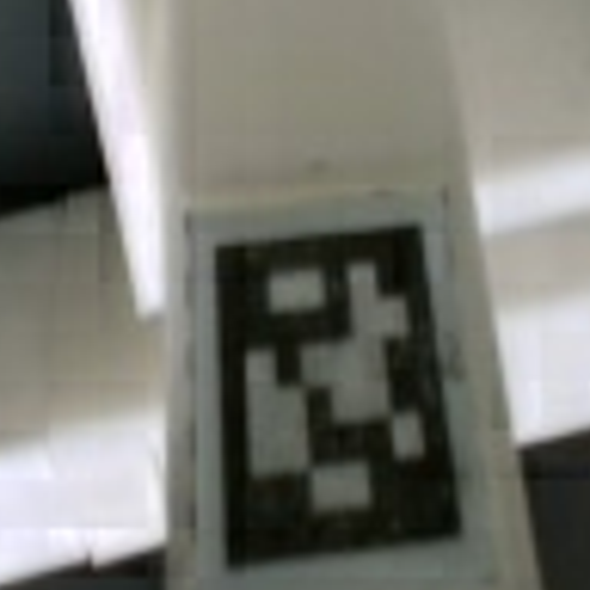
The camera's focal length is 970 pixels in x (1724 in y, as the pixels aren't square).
Seen from the camera, the spot at (x=537, y=46) lies at a depth of 5.7 in.
Comparing how far the spot at (x=285, y=298) and the spot at (x=64, y=537) are from the camera, the farther is the spot at (x=64, y=537).
Seen from the camera, the spot at (x=279, y=236) lies at a depth of 3.5 in.
In this image, the depth of the spot at (x=3, y=482) is roughly 6.3 in.
The camera is separated from the spot at (x=212, y=371) by 3.0 in.
The straight-line distance between the spot at (x=27, y=199) and the spot at (x=279, y=236) is 3.9 in.
